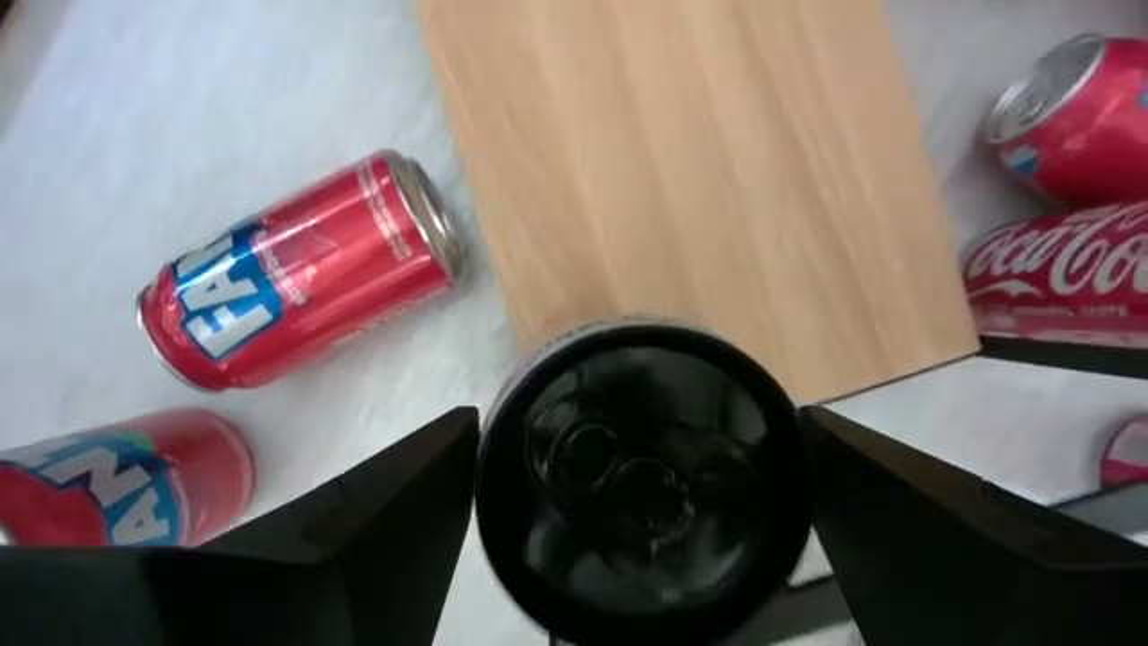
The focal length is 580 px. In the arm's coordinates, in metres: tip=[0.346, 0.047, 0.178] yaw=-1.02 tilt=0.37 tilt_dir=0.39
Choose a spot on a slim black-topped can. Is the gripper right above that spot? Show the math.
Slim black-topped can: pixel (643, 505)
Where the gripper would land: (632, 430)
Offset right in the image ≈ 0.000 m
Offset up in the image ≈ -0.010 m
Image right, in the arm's axes = (cos(yaw), sin(yaw)) = (cos(-1.02), sin(-1.02)) = (0.523, -0.852)
Image up, in the arm's axes = (-sin(yaw), cos(yaw)) = (0.852, 0.523)
Move = offset right · image right + offset up · image up = 0.000 · (0.523, -0.852) + (-0.010) · (0.852, 0.523) = (-0.009, -0.005) m
New position = tip + move = (0.346, 0.047) + (-0.009, -0.005) = (0.337, 0.042) m
Length of the move = √((-0.009)² + (-0.005)²) = 0.010 m
Lined up (within 0.02 m)? 0.010 < 0.02, so yes
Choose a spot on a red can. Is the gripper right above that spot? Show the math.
Red can: pixel (348, 252)
Where the gripper would land: (632, 430)
Offset right in the image ≈ -0.092 m
Offset up in the image ≈ 0.052 m
Image right, in the arm's axes = (cos(yaw), sin(yaw)) = (cos(-1.02), sin(-1.02)) = (0.523, -0.852)
Image up, in the arm's axes = (-sin(yaw), cos(yaw)) = (0.852, 0.523)
Move = offset right · image right + offset up · image up = -0.092 · (0.523, -0.852) + 0.052 · (0.852, 0.523) = (-0.004, 0.106) m
New position = tip + move = (0.346, 0.047) + (-0.004, 0.106) = (0.342, 0.153) m
Length of the move = √((-0.004)² + 0.106²) = 0.106 m
Lined up (within 0.02 m)? 0.106 ≥ 0.02, so no
